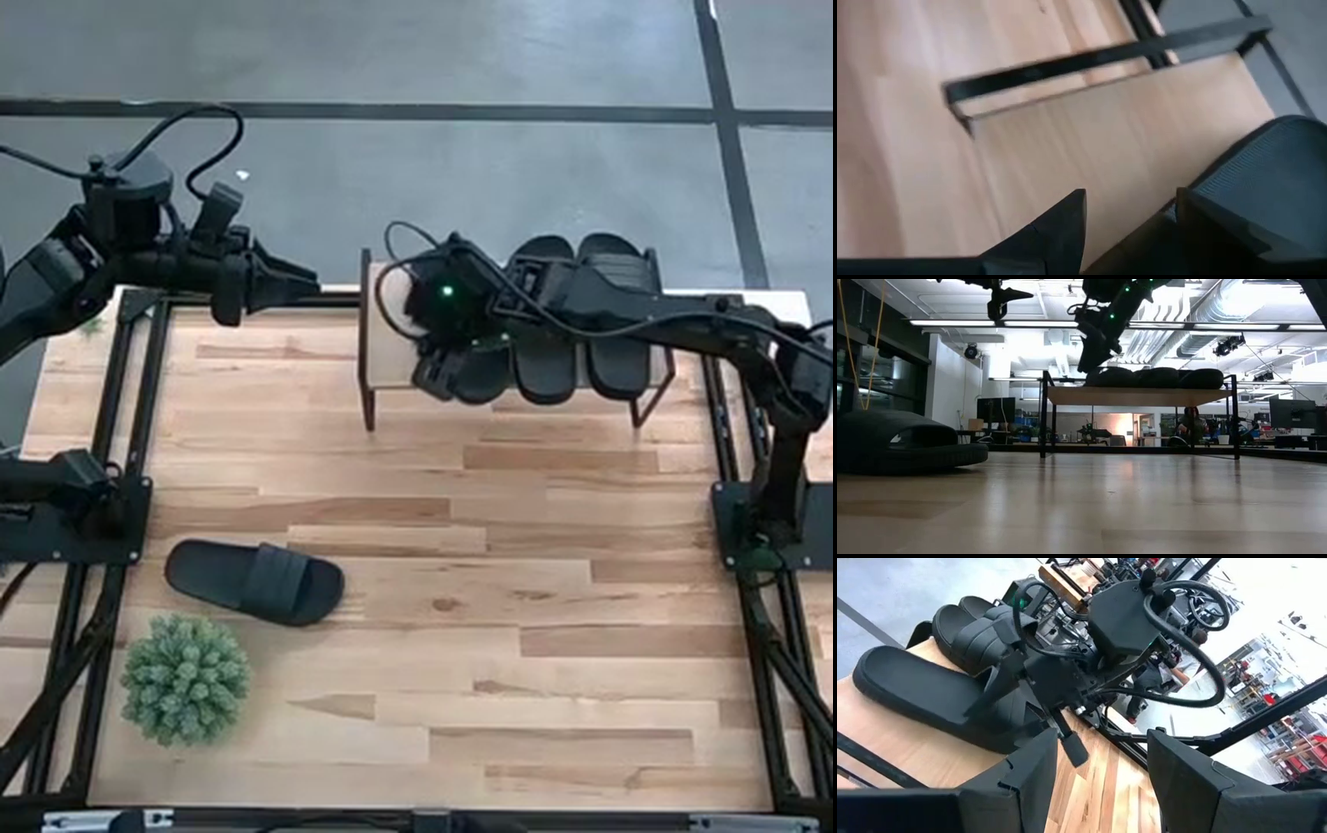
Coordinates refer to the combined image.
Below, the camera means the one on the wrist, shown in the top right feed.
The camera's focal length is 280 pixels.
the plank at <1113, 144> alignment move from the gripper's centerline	Left 0.8 cm, up 0.3 cm
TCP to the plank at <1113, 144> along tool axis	6.0 cm
